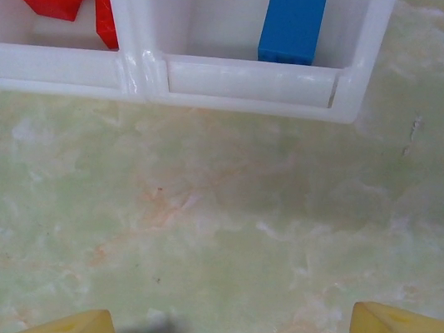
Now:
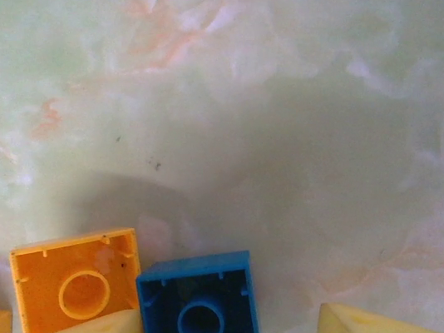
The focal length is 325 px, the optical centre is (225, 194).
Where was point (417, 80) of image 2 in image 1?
[292, 231]
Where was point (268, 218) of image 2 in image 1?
[218, 308]
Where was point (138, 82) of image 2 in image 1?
[147, 234]
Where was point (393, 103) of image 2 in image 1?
[281, 243]
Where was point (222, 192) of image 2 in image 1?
[193, 294]
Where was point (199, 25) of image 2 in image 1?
[179, 204]
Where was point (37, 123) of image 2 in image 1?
[92, 257]
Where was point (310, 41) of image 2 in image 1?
[236, 212]
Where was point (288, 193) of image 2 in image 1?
[229, 294]
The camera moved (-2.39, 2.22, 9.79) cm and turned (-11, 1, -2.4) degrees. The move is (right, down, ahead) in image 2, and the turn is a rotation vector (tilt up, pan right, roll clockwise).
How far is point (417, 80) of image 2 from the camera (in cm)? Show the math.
Same point in image 1: (292, 231)
Lens distortion: small
Corrected for the turn = (292, 231) rotated by (11, -1, 2.4) degrees = (286, 171)
Disparity in x = 286 - 417 = -131 px
Pixels from centre = 286 - 225 = 61 px
Depth = (focal length * move right - pixels from centre * move ahead) / disparity = (325 * (-2.39) - 61 * 9.79) / (-131) = (-776.75 - 597.19) / (-131) = -1373.94 / (-131) = 10.5 cm
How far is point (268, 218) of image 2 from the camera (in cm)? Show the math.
Same point in image 1: (218, 308)
Lens distortion: small
Corrected for the turn = (218, 308) rotated by (11, -1, 2.4) degrees = (209, 241)
Disparity in x = 209 - 268 = -59 px
Pixels from centre = 209 - 225 = -16 px
Depth = (focal length * move right - pixels from centre * move ahead) / disparity = (325 * (-2.39) - (-16) * 9.79) / (-59) = (-776.75 - (-156.64)) / (-59) = -620.11 / (-59) = 10.5 cm
